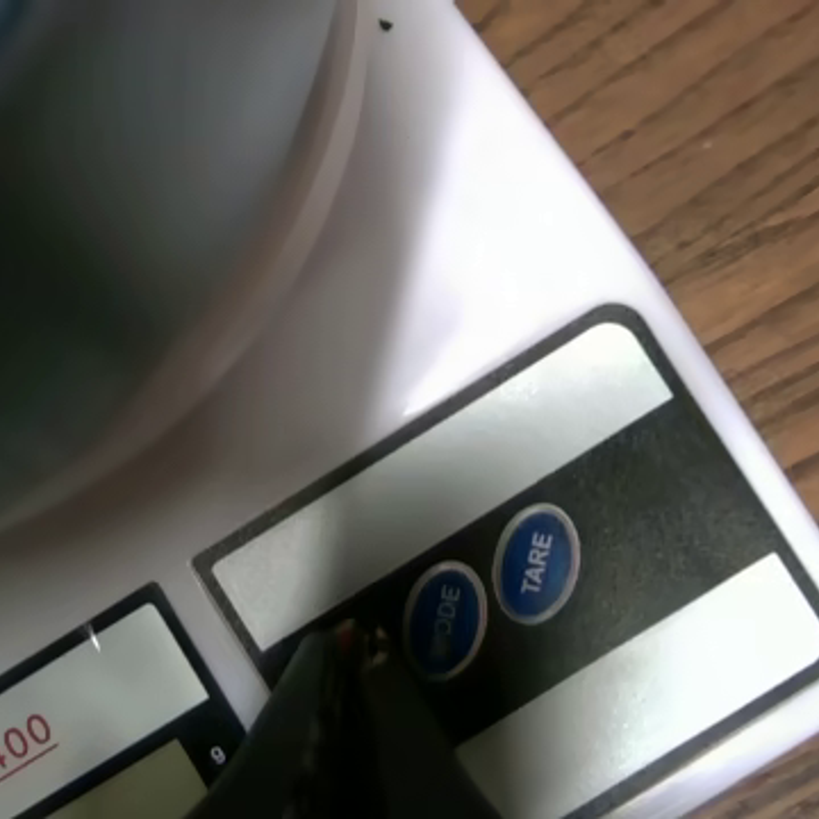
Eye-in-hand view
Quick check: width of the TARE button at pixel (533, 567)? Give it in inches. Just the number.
0.4
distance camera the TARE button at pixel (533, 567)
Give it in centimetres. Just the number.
9.7
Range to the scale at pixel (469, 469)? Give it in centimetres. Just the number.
9.8
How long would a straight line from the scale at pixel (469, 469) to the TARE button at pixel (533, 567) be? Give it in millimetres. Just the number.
15
